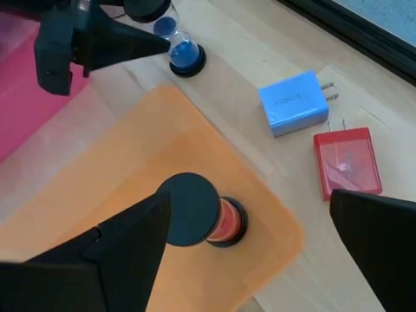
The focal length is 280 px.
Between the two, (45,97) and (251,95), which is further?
(45,97)

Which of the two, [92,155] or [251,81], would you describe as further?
[92,155]

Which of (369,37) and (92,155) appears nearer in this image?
(369,37)

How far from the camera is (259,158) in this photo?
27.8 centimetres

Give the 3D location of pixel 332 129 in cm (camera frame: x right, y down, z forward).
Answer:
(12.0, -2.5, 26.4)

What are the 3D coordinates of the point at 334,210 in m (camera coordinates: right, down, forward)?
(0.047, 0.020, 0.102)

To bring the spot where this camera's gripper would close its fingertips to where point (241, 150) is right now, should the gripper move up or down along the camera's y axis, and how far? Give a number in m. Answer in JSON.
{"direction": "up", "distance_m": 0.024}

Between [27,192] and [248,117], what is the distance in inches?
11.24

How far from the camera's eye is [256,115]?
0.295 m

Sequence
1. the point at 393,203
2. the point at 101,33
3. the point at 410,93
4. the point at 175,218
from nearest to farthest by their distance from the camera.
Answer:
the point at 393,203 < the point at 175,218 < the point at 101,33 < the point at 410,93

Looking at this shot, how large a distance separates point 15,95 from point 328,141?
1.128 ft

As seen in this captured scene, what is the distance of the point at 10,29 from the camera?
47.5cm

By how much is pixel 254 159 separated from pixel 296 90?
7.8 cm

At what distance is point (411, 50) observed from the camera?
24.5cm

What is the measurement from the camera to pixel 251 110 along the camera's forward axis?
29.8 cm

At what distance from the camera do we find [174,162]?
30.7 cm

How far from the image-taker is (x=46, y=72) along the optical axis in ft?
0.677

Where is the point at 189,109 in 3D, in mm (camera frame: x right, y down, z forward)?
(-20, -53, 324)

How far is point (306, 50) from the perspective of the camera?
300 millimetres

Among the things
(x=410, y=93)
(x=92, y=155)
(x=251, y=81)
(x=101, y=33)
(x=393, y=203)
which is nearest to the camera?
(x=393, y=203)

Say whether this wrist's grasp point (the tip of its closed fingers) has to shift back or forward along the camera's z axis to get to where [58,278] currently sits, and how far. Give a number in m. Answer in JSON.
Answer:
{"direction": "back", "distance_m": 0.059}

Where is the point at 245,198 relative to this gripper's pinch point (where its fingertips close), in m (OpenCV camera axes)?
(0.018, 0.022, 0.162)

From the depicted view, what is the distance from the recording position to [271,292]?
0.236m

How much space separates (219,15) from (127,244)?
34.8cm

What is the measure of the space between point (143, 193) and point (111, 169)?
5.3cm

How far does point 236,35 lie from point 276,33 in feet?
0.157

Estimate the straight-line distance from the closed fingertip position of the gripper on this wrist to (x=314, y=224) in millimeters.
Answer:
160
